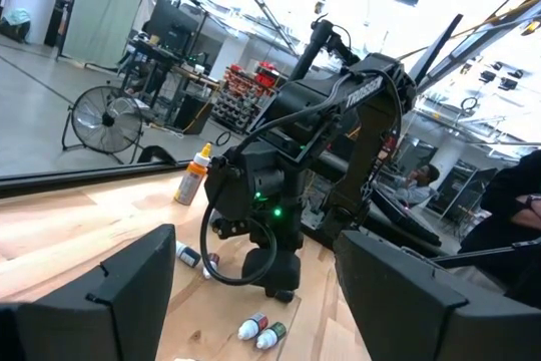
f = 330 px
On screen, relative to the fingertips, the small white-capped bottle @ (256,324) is lower.
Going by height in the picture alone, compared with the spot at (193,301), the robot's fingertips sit higher.
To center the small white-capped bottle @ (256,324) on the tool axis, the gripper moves 2 centimetres right and 22 centimetres down.
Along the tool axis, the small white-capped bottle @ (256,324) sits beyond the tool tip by 19 centimetres.
